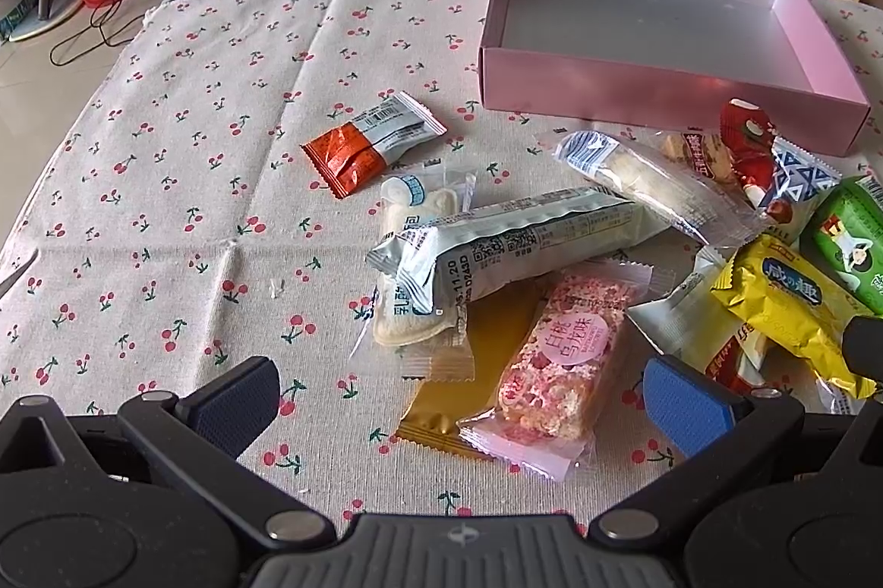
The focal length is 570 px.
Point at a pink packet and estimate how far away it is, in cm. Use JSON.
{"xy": [556, 382], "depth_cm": 19.8}
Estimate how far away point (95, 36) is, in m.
1.125
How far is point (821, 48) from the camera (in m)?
0.344
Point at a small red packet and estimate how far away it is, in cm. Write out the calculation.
Location: (353, 153)
Endpoints: (320, 173), (424, 107)
Span in the image = √((424 - 320)² + (173 - 107)²) = 123 px
True span ≈ 7.4 cm
Distance from the camera = focal length × true span / span in the image = 570 × 7.4 / 123 = 34.3 cm
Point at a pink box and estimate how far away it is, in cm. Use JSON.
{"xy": [619, 29], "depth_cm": 39.8}
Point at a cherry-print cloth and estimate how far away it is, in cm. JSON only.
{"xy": [181, 242], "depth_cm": 29.3}
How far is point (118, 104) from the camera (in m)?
0.379
